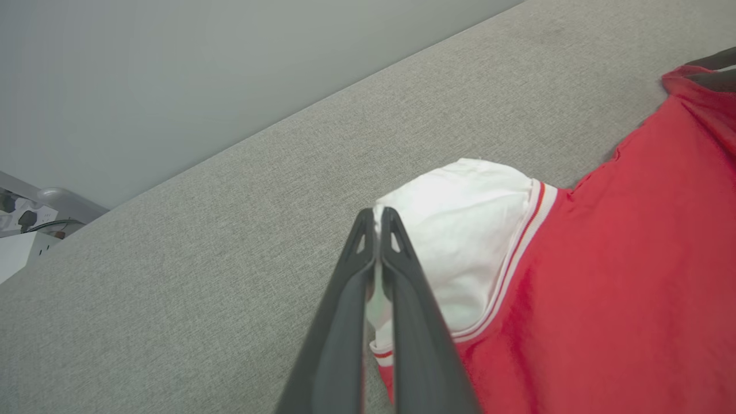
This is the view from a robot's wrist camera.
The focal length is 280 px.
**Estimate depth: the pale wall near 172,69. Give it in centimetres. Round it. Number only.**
34

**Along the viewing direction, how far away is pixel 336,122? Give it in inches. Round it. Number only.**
10

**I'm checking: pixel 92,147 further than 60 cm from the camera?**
No.

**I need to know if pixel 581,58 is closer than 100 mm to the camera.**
No.

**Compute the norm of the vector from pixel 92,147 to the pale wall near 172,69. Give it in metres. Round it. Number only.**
0.16

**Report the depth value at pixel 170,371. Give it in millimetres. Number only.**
166

